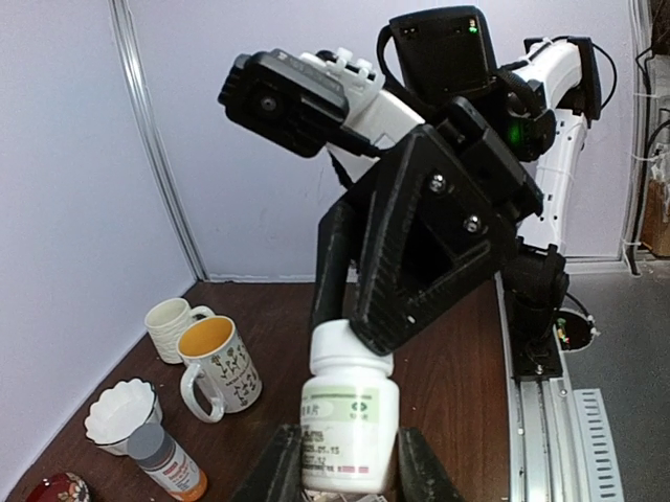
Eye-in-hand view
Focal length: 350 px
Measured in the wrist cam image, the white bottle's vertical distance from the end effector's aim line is 0.017 m up.
